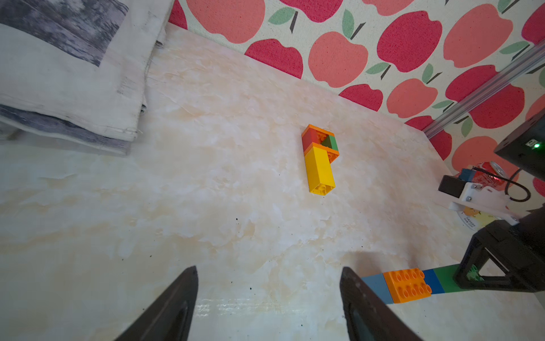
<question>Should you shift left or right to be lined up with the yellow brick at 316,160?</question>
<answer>right</answer>
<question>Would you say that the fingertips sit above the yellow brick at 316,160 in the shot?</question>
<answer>no</answer>
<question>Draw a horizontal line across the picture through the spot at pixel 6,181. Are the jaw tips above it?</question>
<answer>no</answer>
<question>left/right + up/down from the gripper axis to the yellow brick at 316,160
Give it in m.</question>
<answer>right 0.087 meters; down 0.057 meters</answer>
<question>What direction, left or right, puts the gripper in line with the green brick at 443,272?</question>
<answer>right</answer>
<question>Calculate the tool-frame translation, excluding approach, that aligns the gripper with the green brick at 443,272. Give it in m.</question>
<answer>right 0.267 meters; down 0.178 meters</answer>
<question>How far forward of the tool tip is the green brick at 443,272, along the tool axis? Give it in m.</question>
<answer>approximately 0.128 meters</answer>
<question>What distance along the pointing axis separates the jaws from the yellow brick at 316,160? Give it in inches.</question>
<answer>approximately 9.8 inches</answer>
